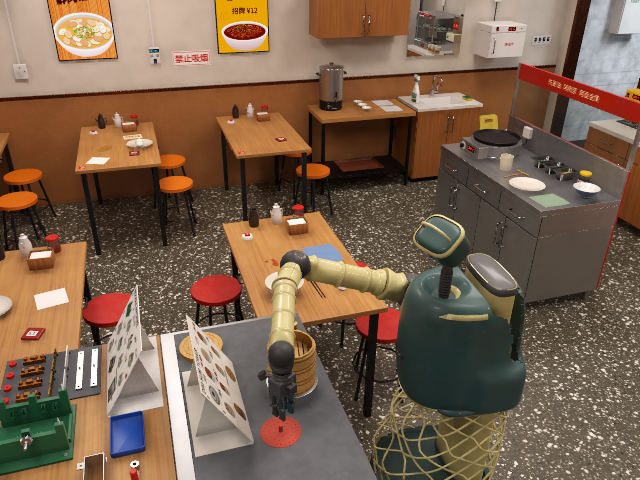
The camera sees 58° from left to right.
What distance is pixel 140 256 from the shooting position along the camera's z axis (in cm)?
460.7

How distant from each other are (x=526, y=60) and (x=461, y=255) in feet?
16.759

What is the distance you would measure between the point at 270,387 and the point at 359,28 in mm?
4241

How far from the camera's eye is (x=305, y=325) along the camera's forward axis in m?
2.654

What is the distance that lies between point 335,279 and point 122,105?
377.7 centimetres

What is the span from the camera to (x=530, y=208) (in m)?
3.677

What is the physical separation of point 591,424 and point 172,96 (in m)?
4.263

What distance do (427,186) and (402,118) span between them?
753 millimetres

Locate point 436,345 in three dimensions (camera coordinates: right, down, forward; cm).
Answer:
(41.1, 37.3, 202.9)

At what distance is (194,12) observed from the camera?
5.037 meters

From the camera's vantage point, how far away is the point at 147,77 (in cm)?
516.6

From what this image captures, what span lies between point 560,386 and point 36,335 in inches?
110.56

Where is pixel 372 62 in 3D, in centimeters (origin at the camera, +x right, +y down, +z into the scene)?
(52.5, -177.5, 574.9)

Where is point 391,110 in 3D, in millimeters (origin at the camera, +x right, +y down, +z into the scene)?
(693, -1255, 5569)

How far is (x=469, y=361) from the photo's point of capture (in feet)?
6.697

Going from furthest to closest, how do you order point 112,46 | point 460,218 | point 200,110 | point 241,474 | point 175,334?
point 200,110 > point 112,46 > point 460,218 > point 175,334 > point 241,474

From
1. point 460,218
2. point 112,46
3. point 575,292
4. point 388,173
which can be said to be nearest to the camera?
point 575,292

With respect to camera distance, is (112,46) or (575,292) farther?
(112,46)

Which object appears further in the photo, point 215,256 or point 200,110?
point 200,110

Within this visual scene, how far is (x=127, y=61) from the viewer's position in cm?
505.5

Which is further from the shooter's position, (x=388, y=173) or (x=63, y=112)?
(x=388, y=173)

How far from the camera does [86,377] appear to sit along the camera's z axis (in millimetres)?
2175

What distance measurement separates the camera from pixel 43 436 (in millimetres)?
1816
